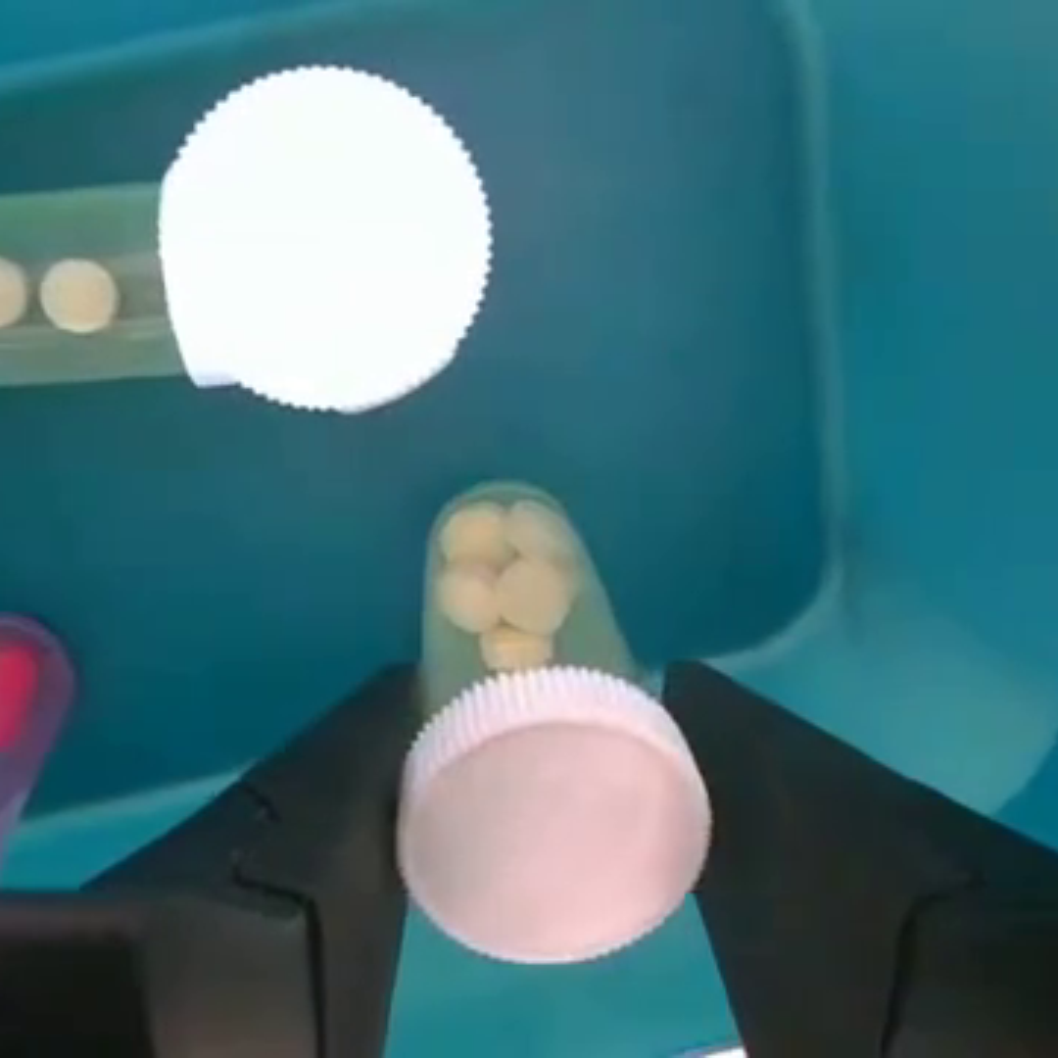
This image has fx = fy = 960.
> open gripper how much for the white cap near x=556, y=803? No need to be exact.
Width-wise, the white cap near x=556, y=803 comes in at 3 cm.
